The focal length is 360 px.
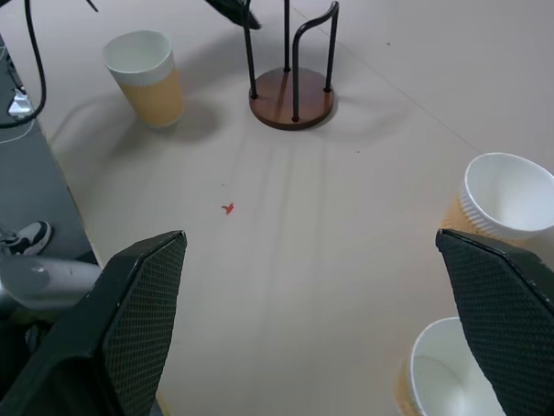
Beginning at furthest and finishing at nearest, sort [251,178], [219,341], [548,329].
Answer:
[251,178], [219,341], [548,329]

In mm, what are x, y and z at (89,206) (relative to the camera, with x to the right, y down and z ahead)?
(-193, -1, 367)

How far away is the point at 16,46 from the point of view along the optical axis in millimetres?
505

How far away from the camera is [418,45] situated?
1.653ft

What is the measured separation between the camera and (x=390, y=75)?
0.47m

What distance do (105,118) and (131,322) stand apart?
43.3cm

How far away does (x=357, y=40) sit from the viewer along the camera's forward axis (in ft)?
1.66

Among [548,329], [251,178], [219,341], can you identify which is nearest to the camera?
[548,329]

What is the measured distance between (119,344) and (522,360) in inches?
2.94

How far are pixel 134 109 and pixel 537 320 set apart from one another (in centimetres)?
42.6

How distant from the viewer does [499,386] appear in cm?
7.6

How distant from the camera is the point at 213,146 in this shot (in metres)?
0.41

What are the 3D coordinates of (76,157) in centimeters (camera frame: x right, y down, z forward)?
(-22.8, -5.8, 40.5)

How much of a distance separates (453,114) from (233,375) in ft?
1.23

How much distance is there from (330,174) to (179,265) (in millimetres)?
300

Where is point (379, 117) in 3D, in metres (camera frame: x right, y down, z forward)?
(0.121, -0.107, 0.426)

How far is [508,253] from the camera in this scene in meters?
0.08

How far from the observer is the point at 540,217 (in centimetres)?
27.4

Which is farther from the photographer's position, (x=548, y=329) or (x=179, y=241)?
(x=179, y=241)

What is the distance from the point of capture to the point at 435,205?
360mm

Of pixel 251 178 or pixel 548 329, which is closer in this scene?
pixel 548 329

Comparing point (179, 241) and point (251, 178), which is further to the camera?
point (251, 178)

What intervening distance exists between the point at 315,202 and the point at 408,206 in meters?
0.09
